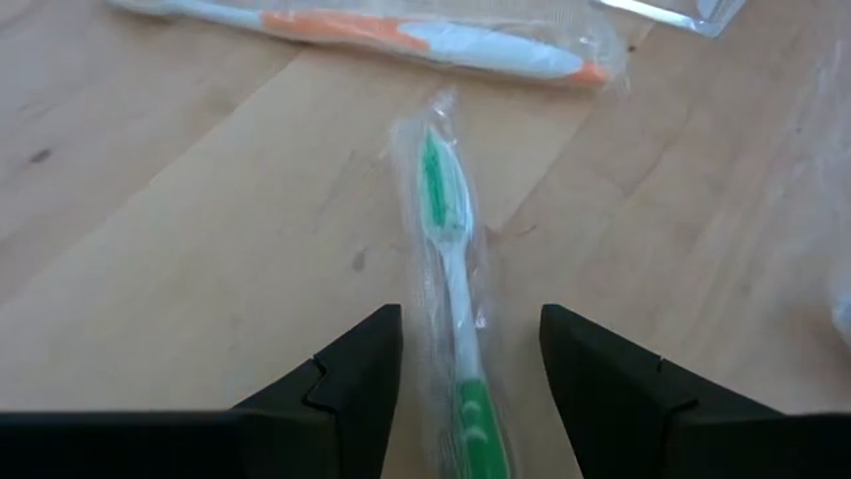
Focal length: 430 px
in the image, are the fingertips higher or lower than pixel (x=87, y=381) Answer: higher
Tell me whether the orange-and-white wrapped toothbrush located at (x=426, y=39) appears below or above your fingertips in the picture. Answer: above
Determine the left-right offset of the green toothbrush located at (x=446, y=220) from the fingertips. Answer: left 0.006 metres
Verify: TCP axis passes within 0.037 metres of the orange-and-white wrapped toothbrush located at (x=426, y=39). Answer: no
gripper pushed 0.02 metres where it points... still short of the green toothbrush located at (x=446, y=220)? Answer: no
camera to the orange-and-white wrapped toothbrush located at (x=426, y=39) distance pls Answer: 0.129 metres
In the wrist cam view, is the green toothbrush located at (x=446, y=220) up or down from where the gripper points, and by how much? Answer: up 0.024 metres
